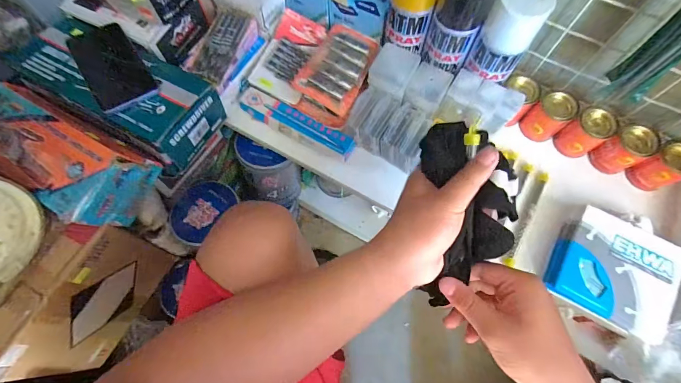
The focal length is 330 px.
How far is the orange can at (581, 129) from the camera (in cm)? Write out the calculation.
Edge pixels: (559, 152), (610, 112)
Real size ~ 10.0 cm
Apparent size = sqrt((610 - 559)**2 + (152 - 112)**2) = 65 px
Depth = focal length * real size / apparent size = 330 * 10.0 / 65 = 50.8 cm
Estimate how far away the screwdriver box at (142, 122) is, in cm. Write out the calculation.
Edge pixels: (43, 31), (206, 141)
Real size ~ 29.6 cm
Apparent size = sqrt((206 - 43)**2 + (141 - 31)**2) = 197 px
Depth = focal length * real size / apparent size = 330 * 29.6 / 197 = 49.6 cm
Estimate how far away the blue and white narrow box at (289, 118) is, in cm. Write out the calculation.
Edge pixels: (239, 96), (352, 151)
Real size ~ 20.5 cm
Apparent size = sqrt((352 - 239)**2 + (151 - 96)**2) = 126 px
Depth = focal length * real size / apparent size = 330 * 20.5 / 126 = 53.7 cm
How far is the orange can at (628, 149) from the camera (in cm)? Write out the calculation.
Edge pixels: (594, 167), (654, 131)
Real size ~ 10.6 cm
Apparent size = sqrt((654 - 594)**2 + (167 - 131)**2) = 70 px
Depth = focal length * real size / apparent size = 330 * 10.6 / 70 = 50.0 cm
